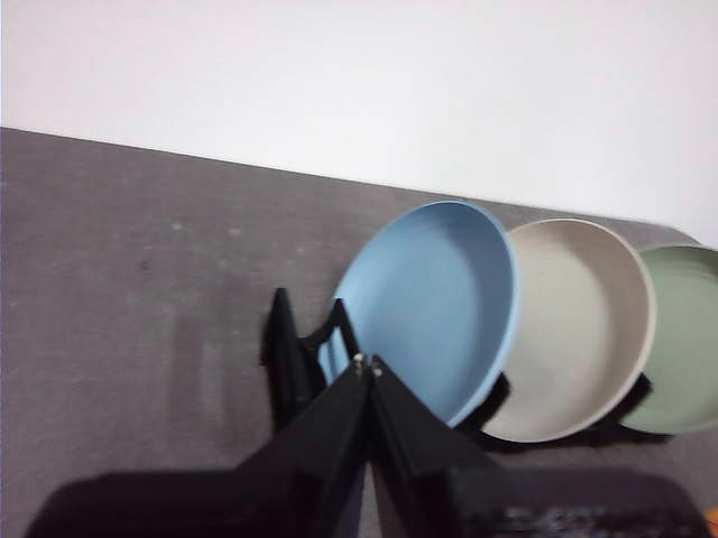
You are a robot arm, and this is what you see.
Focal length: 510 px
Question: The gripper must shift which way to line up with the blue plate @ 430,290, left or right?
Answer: right

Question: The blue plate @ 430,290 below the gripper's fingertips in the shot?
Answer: no

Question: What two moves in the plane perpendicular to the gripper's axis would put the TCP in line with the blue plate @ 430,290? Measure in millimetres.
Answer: 52mm to the right, then 91mm down

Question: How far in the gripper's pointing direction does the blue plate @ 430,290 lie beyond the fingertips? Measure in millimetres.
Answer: 271mm

